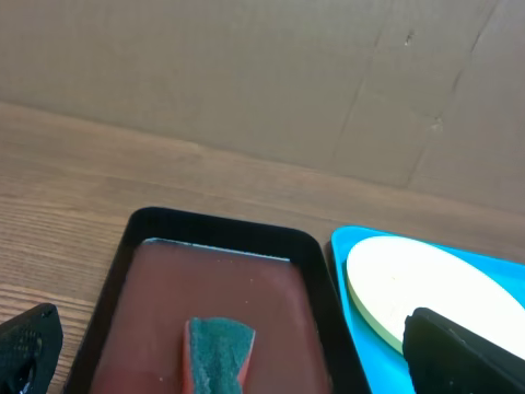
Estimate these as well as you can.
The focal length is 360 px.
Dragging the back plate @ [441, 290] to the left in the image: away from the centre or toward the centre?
Toward the centre

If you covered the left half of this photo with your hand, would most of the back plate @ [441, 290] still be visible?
Yes

